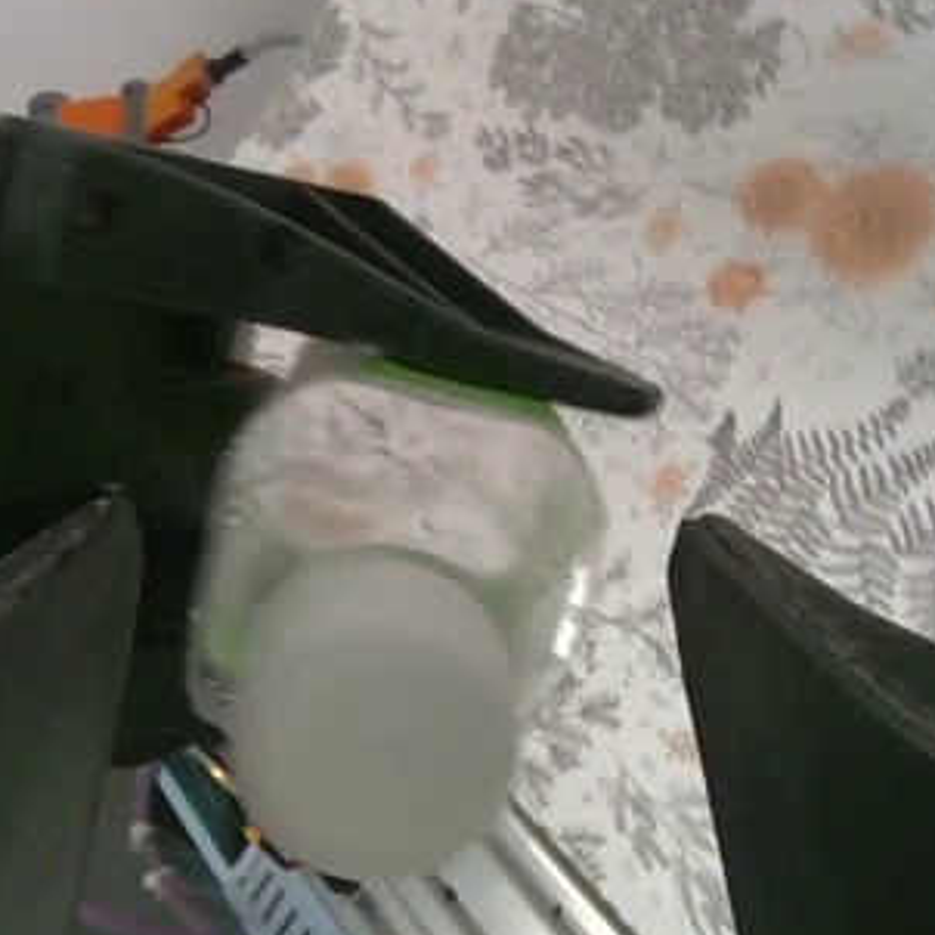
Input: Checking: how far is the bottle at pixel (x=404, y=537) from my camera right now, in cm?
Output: 15.9 centimetres
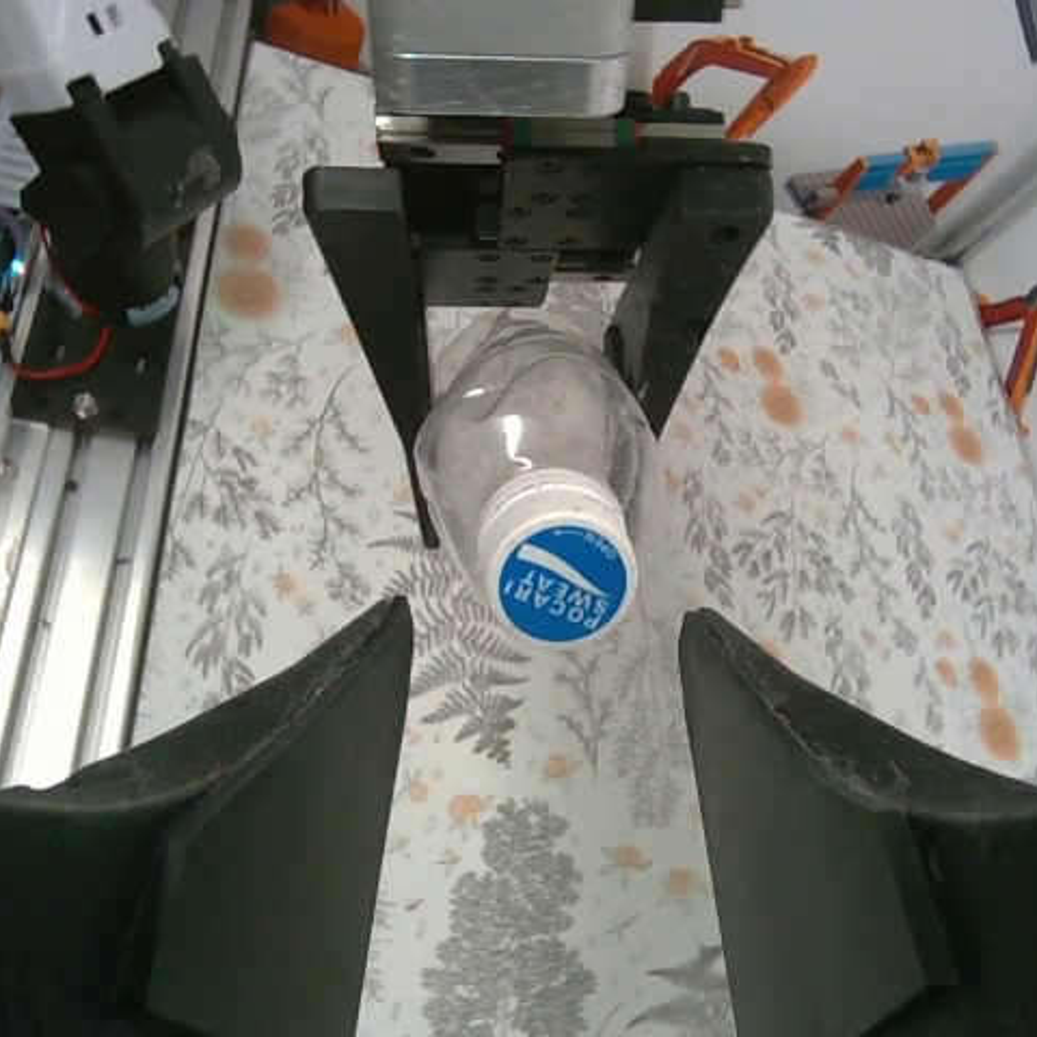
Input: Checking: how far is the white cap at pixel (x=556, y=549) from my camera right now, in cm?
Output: 15.6 centimetres
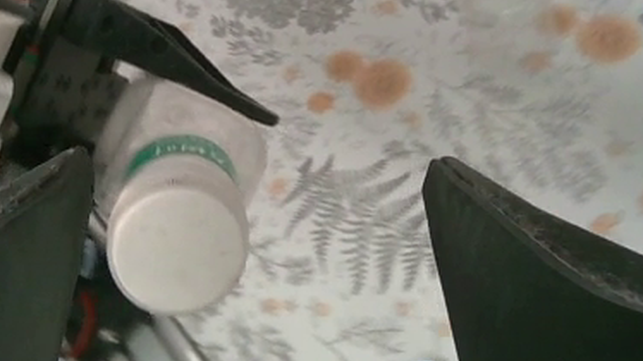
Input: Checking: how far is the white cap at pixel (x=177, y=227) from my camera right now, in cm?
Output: 18.5 centimetres
